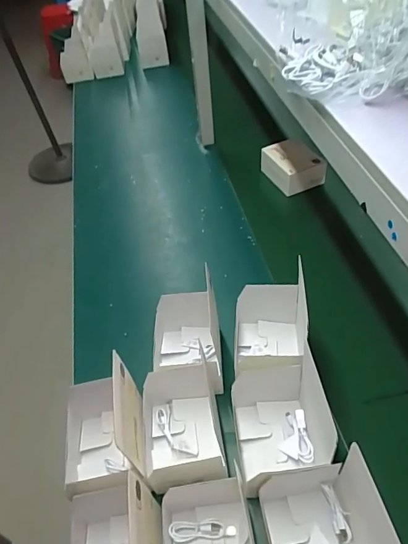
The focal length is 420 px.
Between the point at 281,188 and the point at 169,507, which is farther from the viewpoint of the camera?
the point at 281,188

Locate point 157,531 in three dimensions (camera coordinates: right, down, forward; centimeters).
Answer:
(-6.3, 35.6, 57.1)

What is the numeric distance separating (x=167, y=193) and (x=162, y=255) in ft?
0.784

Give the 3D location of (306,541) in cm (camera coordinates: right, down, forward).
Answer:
(14.2, 37.1, 57.4)

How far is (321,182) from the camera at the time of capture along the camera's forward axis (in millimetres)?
1082

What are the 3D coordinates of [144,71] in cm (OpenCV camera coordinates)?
(-25.8, -86.9, 180.8)

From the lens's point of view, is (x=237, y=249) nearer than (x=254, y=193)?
Yes

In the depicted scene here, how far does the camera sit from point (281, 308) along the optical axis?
2.652 ft

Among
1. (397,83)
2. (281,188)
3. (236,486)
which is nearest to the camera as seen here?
(397,83)

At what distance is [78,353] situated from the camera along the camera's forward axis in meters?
0.938

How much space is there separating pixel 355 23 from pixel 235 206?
26.77 inches

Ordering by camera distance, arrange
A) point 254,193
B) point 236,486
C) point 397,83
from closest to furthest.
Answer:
point 397,83
point 236,486
point 254,193

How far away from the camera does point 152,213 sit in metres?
1.096

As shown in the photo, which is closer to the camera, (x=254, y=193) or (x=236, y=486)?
(x=236, y=486)

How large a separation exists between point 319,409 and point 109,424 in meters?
0.360

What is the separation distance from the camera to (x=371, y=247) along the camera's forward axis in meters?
0.978

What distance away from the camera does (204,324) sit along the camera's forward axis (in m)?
0.829

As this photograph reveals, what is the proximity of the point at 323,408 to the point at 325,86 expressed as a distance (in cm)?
49.5

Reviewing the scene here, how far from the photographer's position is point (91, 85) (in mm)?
1926

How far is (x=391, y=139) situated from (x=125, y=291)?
69.2 cm

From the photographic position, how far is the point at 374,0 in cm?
36.9

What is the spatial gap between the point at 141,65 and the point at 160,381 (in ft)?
5.085

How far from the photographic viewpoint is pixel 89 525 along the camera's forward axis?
617 mm
